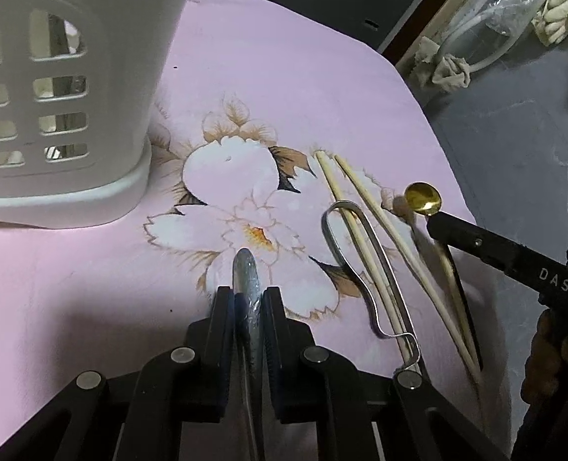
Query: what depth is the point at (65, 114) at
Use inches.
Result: 2.6 in
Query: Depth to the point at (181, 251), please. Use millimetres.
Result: 129 mm
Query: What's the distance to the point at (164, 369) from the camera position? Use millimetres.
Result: 69 mm
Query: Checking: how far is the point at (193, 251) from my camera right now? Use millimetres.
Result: 132 mm
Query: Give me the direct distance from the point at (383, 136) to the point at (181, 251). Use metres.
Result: 0.212 m
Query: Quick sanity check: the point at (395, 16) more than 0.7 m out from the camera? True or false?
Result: true
